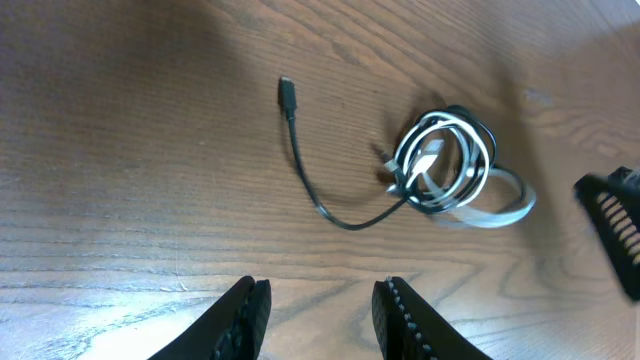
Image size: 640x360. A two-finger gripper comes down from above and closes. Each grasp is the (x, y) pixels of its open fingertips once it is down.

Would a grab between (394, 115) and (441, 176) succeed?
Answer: Yes

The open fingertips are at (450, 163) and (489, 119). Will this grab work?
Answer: Yes

